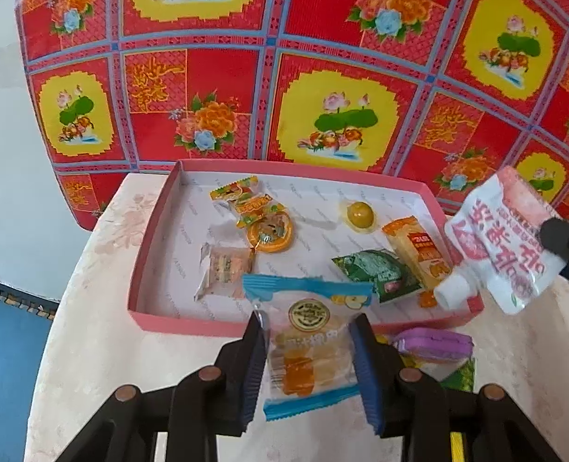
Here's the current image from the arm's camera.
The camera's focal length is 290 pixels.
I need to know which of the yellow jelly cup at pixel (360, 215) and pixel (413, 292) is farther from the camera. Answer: The yellow jelly cup at pixel (360, 215), it's more distant.
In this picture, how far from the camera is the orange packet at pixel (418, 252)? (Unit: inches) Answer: I'd estimate 9.5 in.
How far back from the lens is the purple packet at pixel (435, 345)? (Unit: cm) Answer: Estimated at 15.6 cm.
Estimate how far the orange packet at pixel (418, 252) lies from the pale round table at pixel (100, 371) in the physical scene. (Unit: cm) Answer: approx 28.1 cm
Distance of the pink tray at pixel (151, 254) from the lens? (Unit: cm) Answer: 21.3 cm, roughly.
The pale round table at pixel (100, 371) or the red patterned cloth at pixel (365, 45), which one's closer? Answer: The pale round table is closest.
